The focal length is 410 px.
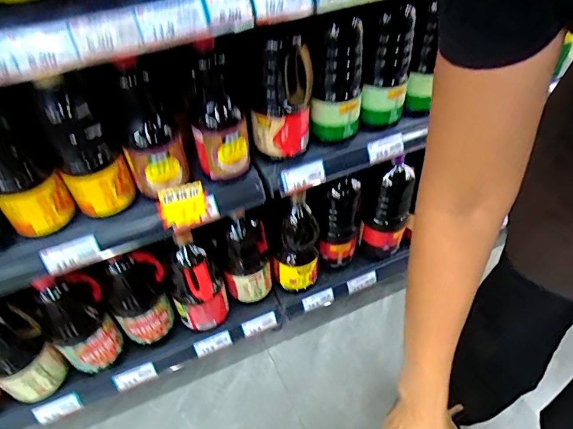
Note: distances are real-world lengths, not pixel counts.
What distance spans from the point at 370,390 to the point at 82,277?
0.665 metres

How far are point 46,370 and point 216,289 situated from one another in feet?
1.096

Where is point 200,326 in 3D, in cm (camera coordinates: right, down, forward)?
(-17.9, 23.3, 84.9)

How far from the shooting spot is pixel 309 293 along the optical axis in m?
0.926

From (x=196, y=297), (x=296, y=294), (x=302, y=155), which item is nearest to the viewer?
(x=302, y=155)

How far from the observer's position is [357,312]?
108.0 cm

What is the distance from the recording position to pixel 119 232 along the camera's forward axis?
2.076 feet

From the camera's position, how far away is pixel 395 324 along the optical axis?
1048mm

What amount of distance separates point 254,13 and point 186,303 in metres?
0.533

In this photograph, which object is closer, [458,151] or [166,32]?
[458,151]

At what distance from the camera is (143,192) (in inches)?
25.14

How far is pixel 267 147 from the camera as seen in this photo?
2.254 feet

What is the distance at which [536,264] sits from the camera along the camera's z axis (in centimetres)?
53.4

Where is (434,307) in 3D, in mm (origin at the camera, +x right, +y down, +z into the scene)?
(125, 79, 347)

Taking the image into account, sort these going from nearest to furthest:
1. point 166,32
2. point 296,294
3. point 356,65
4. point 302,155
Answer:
point 166,32 → point 356,65 → point 302,155 → point 296,294

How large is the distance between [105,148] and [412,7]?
0.505 metres

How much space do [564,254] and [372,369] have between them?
22.96 inches

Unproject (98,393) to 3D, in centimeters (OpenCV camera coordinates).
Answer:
(-38.0, 36.3, 83.0)

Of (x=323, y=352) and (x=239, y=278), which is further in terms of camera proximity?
(x=323, y=352)

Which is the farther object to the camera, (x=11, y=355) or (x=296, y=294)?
(x=296, y=294)

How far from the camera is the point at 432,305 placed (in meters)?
0.347

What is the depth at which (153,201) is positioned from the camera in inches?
25.81

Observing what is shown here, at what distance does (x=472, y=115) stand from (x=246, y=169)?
1.481ft
